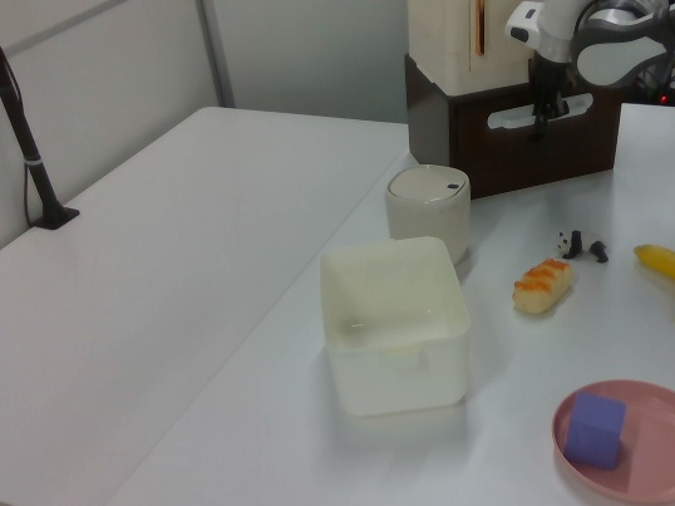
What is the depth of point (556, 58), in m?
1.191
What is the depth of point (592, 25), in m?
1.048
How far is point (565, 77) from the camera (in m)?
1.237
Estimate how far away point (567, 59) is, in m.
1.191
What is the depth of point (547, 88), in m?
1.279
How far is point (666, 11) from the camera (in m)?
0.982
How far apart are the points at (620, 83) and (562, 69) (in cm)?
16.7
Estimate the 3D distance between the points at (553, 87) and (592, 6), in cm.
17.2
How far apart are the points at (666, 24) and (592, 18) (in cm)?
12.2
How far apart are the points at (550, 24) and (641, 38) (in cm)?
18.5
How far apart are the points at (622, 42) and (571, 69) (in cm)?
21.0
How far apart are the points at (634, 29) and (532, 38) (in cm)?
21.5
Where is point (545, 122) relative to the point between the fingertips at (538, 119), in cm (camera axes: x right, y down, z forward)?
0.8, 0.9, -1.8
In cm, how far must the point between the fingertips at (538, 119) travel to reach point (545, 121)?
2.7
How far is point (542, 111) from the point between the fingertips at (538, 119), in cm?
5.3
